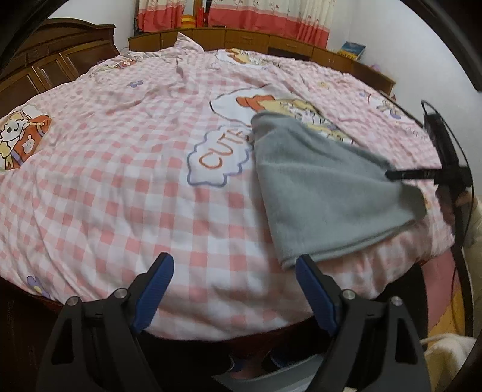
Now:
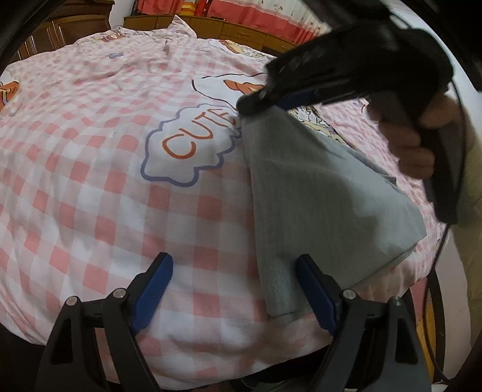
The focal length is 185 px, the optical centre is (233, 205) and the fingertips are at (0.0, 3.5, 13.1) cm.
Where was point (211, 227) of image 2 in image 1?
[238, 211]
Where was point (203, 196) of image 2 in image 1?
[231, 192]
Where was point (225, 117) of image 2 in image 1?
[241, 135]
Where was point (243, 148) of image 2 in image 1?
[255, 158]
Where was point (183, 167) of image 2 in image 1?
[216, 174]
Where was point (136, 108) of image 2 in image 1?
[172, 135]
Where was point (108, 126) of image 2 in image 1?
[155, 151]
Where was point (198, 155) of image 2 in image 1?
[225, 166]
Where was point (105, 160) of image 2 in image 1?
[161, 176]
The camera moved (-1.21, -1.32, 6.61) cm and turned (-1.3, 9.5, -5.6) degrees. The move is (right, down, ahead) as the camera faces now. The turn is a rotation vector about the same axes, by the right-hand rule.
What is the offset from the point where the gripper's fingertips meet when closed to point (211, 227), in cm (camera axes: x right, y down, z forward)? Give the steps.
Same point in image 1: (238, 211)
Lens distortion: small
With the camera's turn undone = (238, 211) rotated by (1.3, -9.5, 5.6) degrees = (207, 206)
Shift in y = 206 - 227 = -21 px
Pixels from centre = 206 - 205 = 1 px
Depth = (focal length * move down - pixels from centre * move ahead) / shift = (185 * (-1.32) - 1 * 6.61) / (-21) = (-244.2 - 6.61) / (-21) = -250.81 / (-21) = 11.9 cm
Right of the camera = (x - centre x) * depth / focal length = (211 - 233) * 11.9 / 185 = -1.4 cm
Down from the camera = (y - centre y) * depth / focal length = (227 - 205) * 11.9 / 185 = 1.4 cm
From the fingertips = (right, down, depth) - fingertips = (-1.4, 1.4, 11.9) - (0.0, 3.5, 13.1) = (-1.4, -2.1, -1.2) cm
Would the fingertips close on that exact spot? no
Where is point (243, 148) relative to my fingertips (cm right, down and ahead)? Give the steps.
Same point in image 1: (255, 158)
Lens distortion: too large to triangulate
Estimated depth ≈ 15.6 cm
Right of the camera ≈ 0.9 cm
Down from the camera ≈ -5.0 cm
From the fingertips = (right, down, depth) - fingertips = (0.9, -5.0, 15.6) - (0.0, 3.5, 13.1) = (0.9, -8.5, 2.5) cm
Would the fingertips close on that exact spot? no
